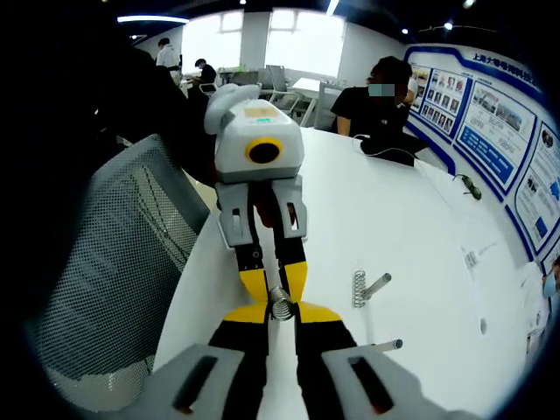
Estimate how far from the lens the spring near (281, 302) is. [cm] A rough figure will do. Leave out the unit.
12
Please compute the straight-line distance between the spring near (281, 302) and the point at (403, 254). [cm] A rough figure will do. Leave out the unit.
27
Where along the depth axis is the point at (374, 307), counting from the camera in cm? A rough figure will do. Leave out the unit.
21
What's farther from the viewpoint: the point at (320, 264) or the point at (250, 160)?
point at (320, 264)
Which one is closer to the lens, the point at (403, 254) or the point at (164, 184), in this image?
point at (164, 184)
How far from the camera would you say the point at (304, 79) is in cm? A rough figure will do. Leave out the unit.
282
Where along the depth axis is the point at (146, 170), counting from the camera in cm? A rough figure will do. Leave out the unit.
20
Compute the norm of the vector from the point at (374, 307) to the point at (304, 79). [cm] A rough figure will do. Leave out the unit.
381
